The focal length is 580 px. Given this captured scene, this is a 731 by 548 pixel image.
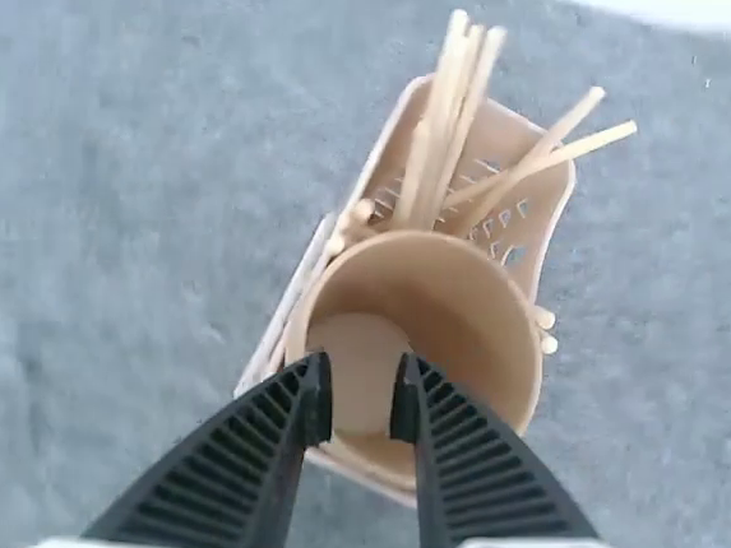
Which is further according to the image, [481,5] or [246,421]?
[481,5]

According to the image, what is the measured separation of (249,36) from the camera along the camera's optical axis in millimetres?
374

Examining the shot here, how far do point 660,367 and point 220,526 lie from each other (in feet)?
1.275

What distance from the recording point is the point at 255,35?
37.5cm

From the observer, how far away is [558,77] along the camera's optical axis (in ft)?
1.428

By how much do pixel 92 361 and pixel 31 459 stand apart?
0.055m

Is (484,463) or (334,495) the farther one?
(334,495)

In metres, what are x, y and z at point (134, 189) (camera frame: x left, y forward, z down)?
(0.133, 0.333, -0.049)

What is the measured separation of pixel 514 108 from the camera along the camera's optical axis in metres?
0.419

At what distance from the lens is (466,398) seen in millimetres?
116

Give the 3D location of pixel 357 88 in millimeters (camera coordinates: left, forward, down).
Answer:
(5, 386, -123)

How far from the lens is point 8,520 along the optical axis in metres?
0.284

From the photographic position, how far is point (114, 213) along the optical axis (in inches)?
12.88

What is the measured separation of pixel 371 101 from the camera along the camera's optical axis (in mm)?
386

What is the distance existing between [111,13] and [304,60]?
119mm

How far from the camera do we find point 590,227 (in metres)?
0.412

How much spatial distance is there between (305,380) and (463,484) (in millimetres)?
42

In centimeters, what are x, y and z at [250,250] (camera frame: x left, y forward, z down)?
(6.8, 34.3, -1.4)

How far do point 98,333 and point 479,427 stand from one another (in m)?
0.261

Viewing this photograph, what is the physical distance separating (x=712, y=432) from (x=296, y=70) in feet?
1.221

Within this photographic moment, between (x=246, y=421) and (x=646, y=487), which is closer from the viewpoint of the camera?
(x=246, y=421)
